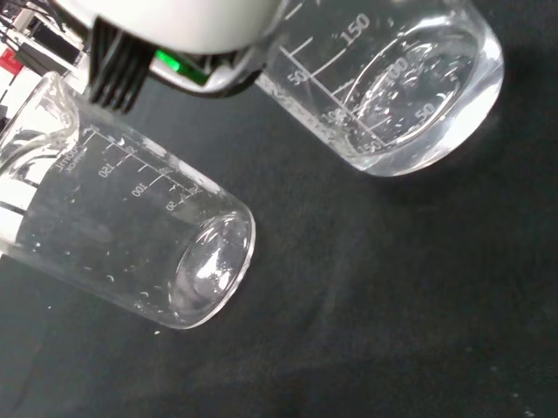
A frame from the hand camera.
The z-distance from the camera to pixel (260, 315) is 19.5 centimeters.
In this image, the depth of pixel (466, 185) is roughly 15.6 centimeters.
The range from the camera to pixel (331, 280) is 17.7 centimeters.
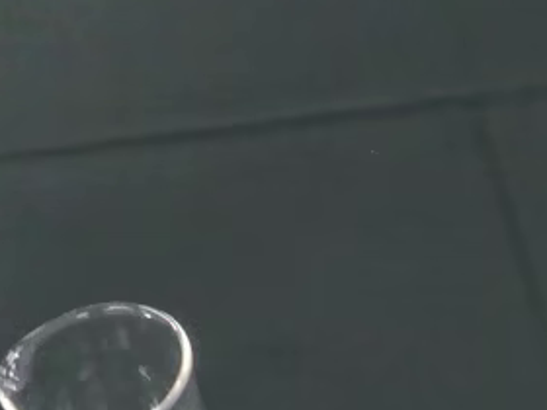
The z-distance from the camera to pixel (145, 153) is 67.4 centimeters.
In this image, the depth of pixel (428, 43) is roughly 71.9 centimeters.
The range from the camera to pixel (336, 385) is 52.8 centimeters.
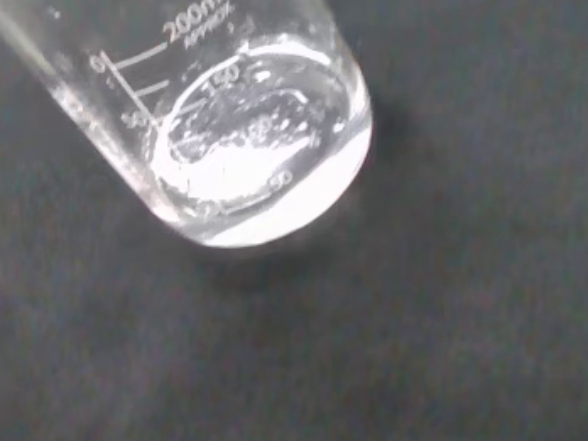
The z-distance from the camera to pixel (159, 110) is 21.1 centimeters.
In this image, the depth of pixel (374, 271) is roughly 23.4 centimeters.
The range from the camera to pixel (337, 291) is 23.5 centimeters.
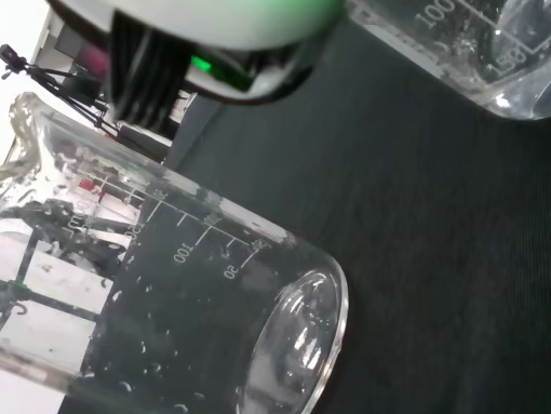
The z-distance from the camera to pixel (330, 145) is 25.3 centimeters.
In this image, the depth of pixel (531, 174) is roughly 13.3 centimeters.
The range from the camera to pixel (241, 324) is 16.5 centimeters.
